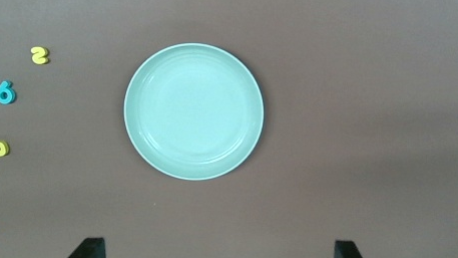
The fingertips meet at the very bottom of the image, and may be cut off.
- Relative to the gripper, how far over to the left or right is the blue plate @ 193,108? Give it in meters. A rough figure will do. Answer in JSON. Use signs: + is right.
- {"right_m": -0.07}
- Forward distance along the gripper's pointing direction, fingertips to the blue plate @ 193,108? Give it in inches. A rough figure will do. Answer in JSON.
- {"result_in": 16}
